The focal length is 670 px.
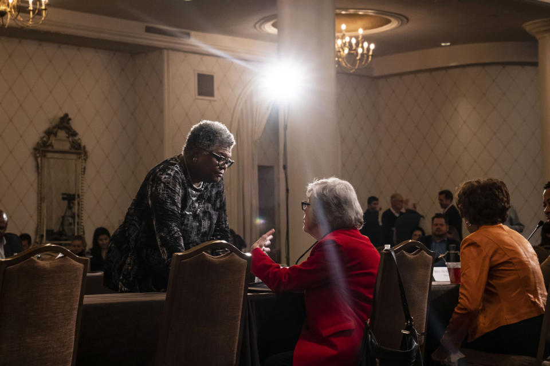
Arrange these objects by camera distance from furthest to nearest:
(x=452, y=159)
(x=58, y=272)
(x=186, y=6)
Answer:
(x=452, y=159) > (x=186, y=6) > (x=58, y=272)

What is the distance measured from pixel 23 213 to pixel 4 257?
2140 millimetres

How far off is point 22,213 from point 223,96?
9.79 ft

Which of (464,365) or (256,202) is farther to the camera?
(256,202)

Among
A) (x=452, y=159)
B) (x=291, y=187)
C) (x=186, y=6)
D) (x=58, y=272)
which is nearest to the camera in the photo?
(x=58, y=272)

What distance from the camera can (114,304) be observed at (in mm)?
2482

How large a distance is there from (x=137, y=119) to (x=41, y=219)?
1.80 metres

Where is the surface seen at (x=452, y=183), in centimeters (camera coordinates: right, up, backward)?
(270, -1, -1012)

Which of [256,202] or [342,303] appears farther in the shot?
[256,202]

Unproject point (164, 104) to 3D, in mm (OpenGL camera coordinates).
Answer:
(-1403, 997, -8422)

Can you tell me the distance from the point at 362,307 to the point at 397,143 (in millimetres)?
8309

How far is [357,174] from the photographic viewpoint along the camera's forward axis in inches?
413

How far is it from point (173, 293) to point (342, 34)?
22.0 feet

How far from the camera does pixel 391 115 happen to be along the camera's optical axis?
35.2 ft

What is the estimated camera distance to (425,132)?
1042 centimetres

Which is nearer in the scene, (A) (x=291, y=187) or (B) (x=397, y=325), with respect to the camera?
(B) (x=397, y=325)

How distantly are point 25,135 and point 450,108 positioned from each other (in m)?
6.13

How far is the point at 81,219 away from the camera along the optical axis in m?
8.10

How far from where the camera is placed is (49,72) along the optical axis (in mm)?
8047

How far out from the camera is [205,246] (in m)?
2.36

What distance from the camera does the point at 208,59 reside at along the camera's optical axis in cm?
890

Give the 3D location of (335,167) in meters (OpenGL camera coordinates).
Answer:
(0.53, 0.14, -5.88)

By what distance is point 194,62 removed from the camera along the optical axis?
345 inches
